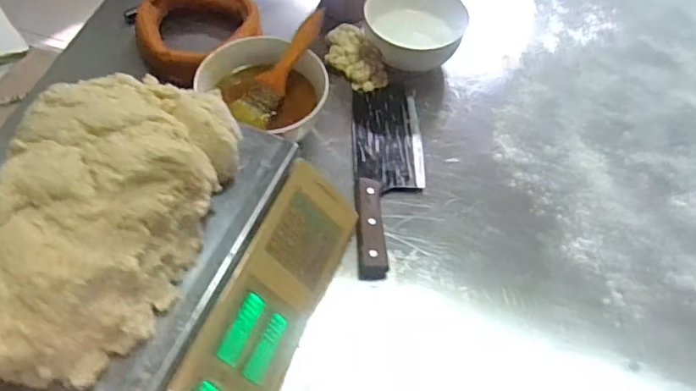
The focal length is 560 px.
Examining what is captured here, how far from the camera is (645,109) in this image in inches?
30.66

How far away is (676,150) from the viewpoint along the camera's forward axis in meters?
0.735

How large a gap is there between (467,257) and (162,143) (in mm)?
359

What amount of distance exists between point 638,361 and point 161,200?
1.628 ft

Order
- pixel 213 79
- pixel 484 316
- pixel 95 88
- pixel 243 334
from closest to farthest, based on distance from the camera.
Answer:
pixel 95 88 → pixel 243 334 → pixel 484 316 → pixel 213 79

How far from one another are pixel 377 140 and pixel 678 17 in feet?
1.924

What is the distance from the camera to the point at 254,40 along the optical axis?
0.689m

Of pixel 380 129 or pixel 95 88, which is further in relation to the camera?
pixel 380 129

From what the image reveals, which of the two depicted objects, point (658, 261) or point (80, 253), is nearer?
point (80, 253)

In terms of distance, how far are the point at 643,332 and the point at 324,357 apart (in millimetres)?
339

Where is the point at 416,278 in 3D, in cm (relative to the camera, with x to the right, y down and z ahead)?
(7.4, 8.9, 60.4)

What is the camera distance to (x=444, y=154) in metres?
0.706

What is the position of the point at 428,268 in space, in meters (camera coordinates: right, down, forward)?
(0.088, 0.080, 0.612)

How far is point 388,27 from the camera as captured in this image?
742 millimetres

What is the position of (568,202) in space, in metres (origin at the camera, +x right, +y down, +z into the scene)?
(0.267, 0.009, 0.676)

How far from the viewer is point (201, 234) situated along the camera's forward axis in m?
0.477

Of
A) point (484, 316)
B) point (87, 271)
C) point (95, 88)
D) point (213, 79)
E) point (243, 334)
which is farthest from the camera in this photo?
point (213, 79)

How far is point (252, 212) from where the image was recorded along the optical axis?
20.13 inches

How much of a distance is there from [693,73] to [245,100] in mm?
660

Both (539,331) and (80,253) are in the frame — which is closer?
(80,253)

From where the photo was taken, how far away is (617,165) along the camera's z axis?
710 millimetres

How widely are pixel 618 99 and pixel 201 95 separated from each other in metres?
0.588

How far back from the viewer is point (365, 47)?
77.1 cm
